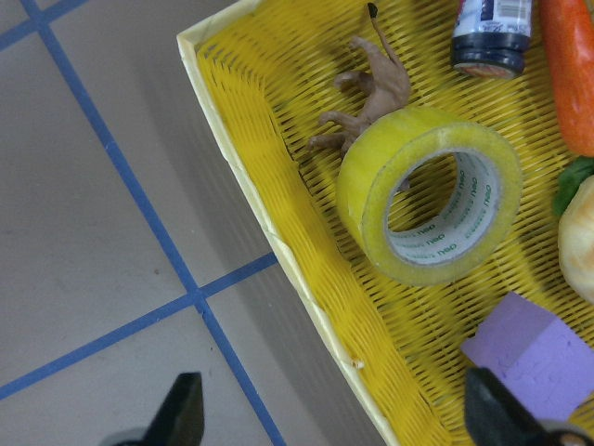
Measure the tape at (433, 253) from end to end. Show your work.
True size ~ 12.1 cm
Opposite edges: (345, 158), (506, 234)
Size in the image = sqrt((506 - 345)**2 + (234 - 158)**2) = 178 px
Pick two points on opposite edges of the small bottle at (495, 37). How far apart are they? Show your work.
True size ~ 4.7 cm
Opposite edges: (453, 36), (529, 39)
Size in the image = sqrt((529 - 453)**2 + (39 - 36)**2) = 76 px
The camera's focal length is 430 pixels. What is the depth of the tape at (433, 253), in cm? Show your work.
Depth = focal length * true size / size in the image = 430 * 12.1 / 178 = 29.2 cm
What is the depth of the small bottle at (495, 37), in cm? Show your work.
Depth = focal length * true size / size in the image = 430 * 4.7 / 76 = 26.6 cm
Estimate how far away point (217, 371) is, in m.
0.36
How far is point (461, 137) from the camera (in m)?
0.25
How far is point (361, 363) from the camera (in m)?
0.29
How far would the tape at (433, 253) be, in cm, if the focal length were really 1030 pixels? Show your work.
Depth = focal length * true size / size in the image = 1030 * 12.1 / 178 = 70.0 cm
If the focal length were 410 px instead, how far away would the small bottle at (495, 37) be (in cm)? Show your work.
Depth = focal length * true size / size in the image = 410 * 4.7 / 76 = 25.4 cm
